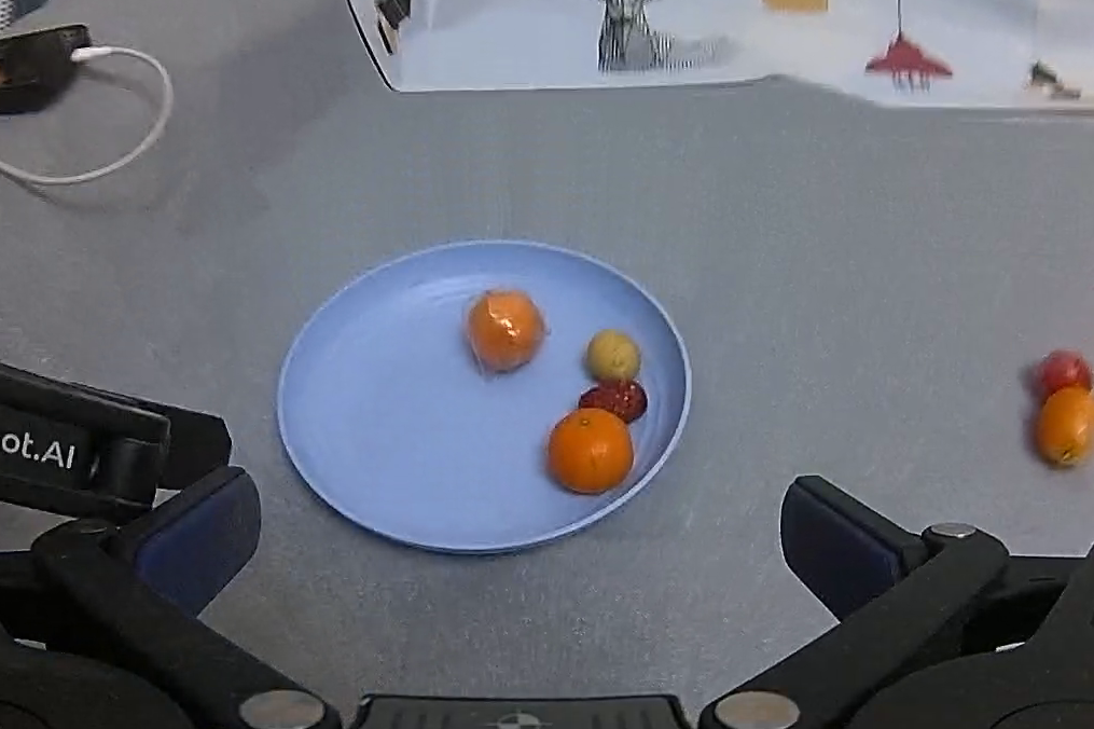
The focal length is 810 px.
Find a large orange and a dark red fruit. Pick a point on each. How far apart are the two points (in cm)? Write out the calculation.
Large orange: at (508, 327), depth: about 38.8 cm
Dark red fruit: at (622, 395), depth: about 36.9 cm
Offset in the image plane: about 6.1 cm
Depth offset = 38.8 - 36.9 = 1.9 cm
Total distance = sqrt(offset in the image plane^2 + depth offset^2) = sqrt(6.1^2 + 1.9^2) = 6.4 cm
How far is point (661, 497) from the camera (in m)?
0.343
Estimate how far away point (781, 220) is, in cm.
48.5
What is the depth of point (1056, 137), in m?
0.526
